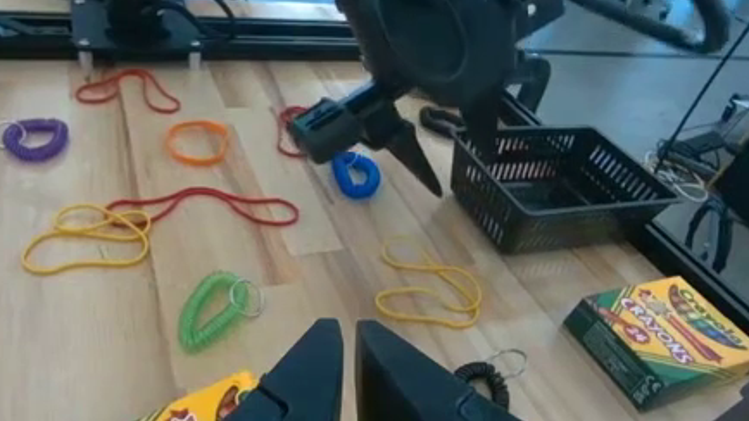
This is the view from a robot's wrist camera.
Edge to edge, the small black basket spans 167 millimetres.
